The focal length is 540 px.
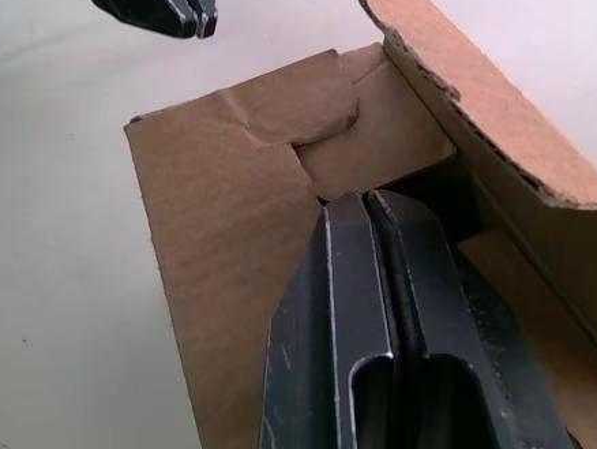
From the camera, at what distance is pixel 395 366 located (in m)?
0.060

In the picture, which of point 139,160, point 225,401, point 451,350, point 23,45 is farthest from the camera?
point 23,45

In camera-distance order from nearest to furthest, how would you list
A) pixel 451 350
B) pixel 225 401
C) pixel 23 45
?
pixel 451 350 → pixel 225 401 → pixel 23 45

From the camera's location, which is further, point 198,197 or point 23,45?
point 23,45

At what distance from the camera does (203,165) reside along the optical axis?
0.119 m

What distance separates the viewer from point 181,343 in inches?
3.92

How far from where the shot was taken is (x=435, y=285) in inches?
2.61

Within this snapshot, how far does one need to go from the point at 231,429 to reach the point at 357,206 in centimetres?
4.2

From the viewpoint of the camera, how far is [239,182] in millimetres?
116

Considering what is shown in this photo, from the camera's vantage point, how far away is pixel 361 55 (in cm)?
13.3

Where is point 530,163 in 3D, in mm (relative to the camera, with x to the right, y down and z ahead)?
(29, -8, 64)

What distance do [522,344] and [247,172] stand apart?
7.1 cm

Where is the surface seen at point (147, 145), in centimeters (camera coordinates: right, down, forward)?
(-3.5, -1.8, 12.5)

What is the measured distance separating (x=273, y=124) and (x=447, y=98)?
5.9 cm

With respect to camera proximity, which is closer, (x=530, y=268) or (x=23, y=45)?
(x=530, y=268)

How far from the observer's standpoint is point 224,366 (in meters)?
0.095

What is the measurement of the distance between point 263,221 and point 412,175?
33mm

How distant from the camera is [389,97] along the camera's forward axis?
0.124m

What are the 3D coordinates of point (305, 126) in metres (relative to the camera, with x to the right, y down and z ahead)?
(0.002, -0.023, 0.122)

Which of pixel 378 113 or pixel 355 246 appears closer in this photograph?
pixel 355 246

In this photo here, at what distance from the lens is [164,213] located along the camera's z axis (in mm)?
114

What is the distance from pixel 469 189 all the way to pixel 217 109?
62 millimetres
